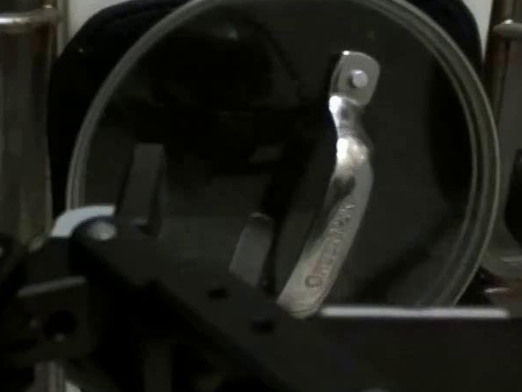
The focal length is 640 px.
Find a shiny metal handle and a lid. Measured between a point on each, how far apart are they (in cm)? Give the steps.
Shiny metal handle: pixel (329, 241), depth ≈ 20.3 cm
Lid: pixel (299, 86), depth ≈ 24.5 cm
Offset in the image plane ≈ 5.1 cm
Depth offset = 24.5 - 20.3 = 4.2 cm
Total distance = √(offset in the image plane² + depth offset²) = √(5.1² + 4.2²) = 6.6 cm
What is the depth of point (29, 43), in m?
0.240
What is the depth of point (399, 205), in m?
0.264
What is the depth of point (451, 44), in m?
0.246
